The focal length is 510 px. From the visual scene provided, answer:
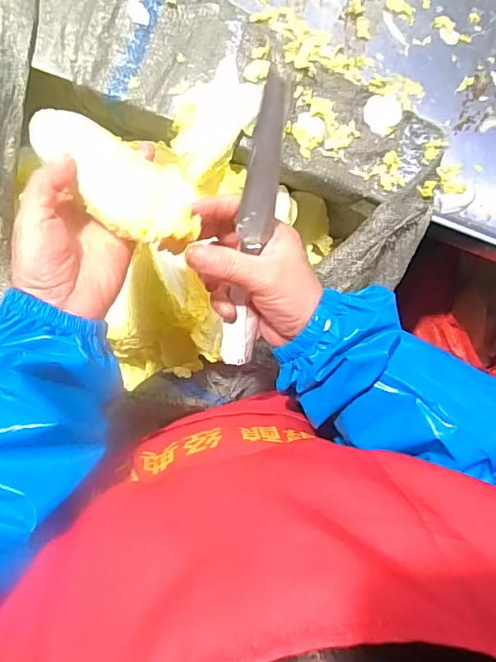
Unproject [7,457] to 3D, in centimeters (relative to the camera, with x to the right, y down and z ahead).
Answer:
(-13.8, 7.2, 29.4)

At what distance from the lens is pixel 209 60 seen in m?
0.537

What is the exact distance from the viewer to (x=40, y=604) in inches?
8.29

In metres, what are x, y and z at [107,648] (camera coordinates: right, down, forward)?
(-0.050, 0.113, 0.182)

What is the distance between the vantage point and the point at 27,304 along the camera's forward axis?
12.37 inches

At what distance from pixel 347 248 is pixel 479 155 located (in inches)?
7.15

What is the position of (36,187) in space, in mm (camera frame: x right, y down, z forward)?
(-132, -89, 319)

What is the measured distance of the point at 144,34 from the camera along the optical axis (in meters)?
0.525

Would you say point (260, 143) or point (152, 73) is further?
point (152, 73)

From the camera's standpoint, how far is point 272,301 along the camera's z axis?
1.142ft

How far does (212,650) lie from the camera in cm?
16.4

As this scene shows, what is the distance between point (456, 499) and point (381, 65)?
1.606 ft

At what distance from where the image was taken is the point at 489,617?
189 mm

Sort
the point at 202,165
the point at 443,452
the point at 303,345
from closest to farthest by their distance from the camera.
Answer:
1. the point at 443,452
2. the point at 303,345
3. the point at 202,165

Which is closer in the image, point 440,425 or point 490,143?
point 440,425

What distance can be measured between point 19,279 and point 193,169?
0.854 ft

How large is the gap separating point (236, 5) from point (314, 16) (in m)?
0.086

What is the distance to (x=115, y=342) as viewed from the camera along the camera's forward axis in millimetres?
548

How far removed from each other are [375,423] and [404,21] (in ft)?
1.534

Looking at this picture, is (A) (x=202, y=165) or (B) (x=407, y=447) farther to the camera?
(A) (x=202, y=165)

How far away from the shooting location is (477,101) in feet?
1.873

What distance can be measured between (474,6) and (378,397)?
497mm

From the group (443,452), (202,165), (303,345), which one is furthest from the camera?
(202,165)
